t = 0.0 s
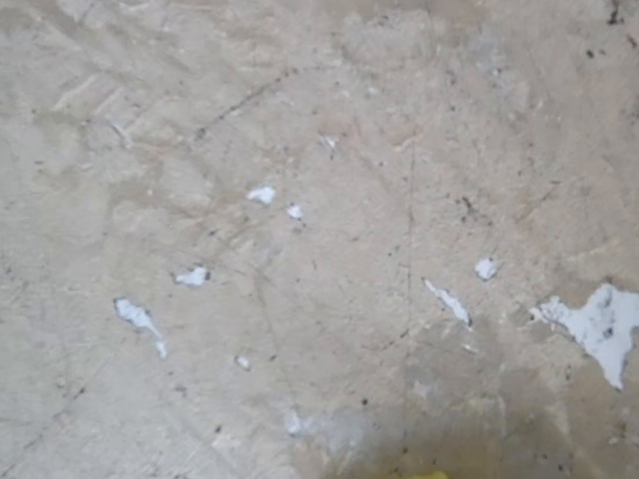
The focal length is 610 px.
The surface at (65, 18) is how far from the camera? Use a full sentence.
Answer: The distance between the lens and the surface at (65, 18) is 5.6 in.
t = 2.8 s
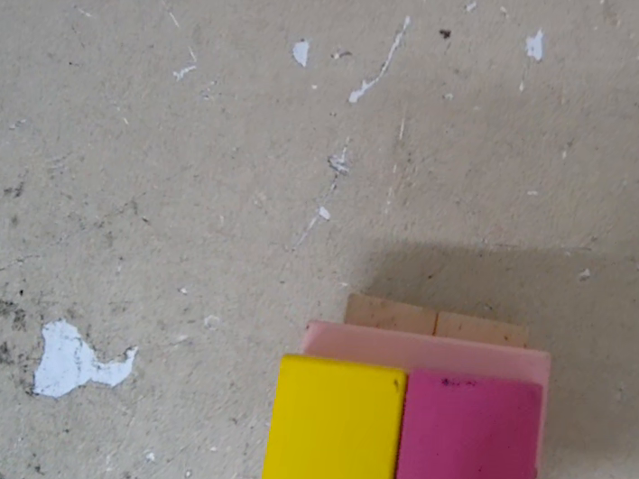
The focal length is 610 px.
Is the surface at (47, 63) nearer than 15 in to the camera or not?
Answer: yep
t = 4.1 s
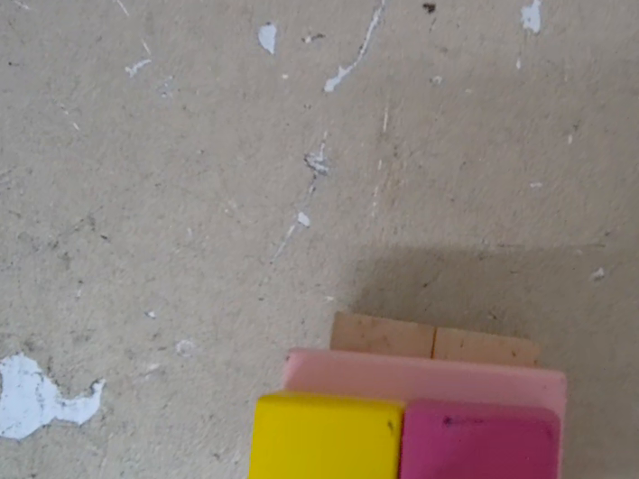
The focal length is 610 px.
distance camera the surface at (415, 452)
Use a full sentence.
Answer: From the lens, the surface at (415, 452) is about 4.3 in away.
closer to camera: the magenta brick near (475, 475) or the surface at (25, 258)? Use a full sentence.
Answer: In this photo, of the magenta brick near (475, 475) and the surface at (25, 258), the one closer to the camera is the magenta brick near (475, 475).
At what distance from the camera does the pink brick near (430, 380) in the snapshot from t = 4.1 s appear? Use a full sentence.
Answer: The depth of the pink brick near (430, 380) in the snapshot from t = 4.1 s is 4.7 in.
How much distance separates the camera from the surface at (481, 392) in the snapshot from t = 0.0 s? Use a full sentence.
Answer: The camera is separated from the surface at (481, 392) in the snapshot from t = 0.0 s by 4.4 in.
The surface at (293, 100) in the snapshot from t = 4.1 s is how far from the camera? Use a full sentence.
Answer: The surface at (293, 100) in the snapshot from t = 4.1 s sits 6.8 in from the camera.
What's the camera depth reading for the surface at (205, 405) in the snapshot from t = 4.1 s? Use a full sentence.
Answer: Relative to the camera, the surface at (205, 405) in the snapshot from t = 4.1 s sits at a depth of 6.6 in.
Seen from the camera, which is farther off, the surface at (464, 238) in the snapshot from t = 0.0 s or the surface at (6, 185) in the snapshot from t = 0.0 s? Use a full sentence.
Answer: As for the surface at (464, 238) in the snapshot from t = 0.0 s and the surface at (6, 185) in the snapshot from t = 0.0 s, the farther away is the surface at (6, 185) in the snapshot from t = 0.0 s.
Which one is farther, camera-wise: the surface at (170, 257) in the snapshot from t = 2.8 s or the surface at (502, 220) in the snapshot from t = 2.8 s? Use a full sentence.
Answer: Checking the surface at (170, 257) in the snapshot from t = 2.8 s against the surface at (502, 220) in the snapshot from t = 2.8 s, the farther from the camera turns out to be the surface at (170, 257) in the snapshot from t = 2.8 s.
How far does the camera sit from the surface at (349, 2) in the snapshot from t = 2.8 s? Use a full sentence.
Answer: The distance from the camera to the surface at (349, 2) in the snapshot from t = 2.8 s is 7.8 in.
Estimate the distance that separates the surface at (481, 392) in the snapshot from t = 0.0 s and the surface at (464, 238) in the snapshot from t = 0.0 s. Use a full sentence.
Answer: The surface at (464, 238) in the snapshot from t = 0.0 s lies at a distance from the surface at (481, 392) in the snapshot from t = 0.0 s of about 1.1 in.
